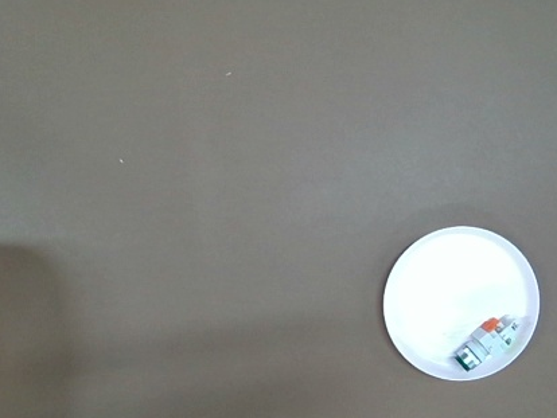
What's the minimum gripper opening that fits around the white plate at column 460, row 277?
184 mm

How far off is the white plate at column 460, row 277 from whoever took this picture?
627 mm

